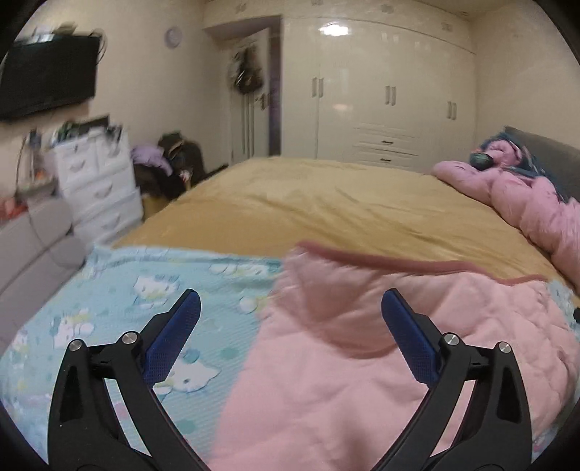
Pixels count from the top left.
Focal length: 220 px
### What's the depth of the bed at (x=308, y=203) in this frame? Report lengths in m.
It's 0.76 m away.

### Please report the distance between the lens and pixel (x=346, y=64). Report lengths in m.
Looks like 1.85 m.

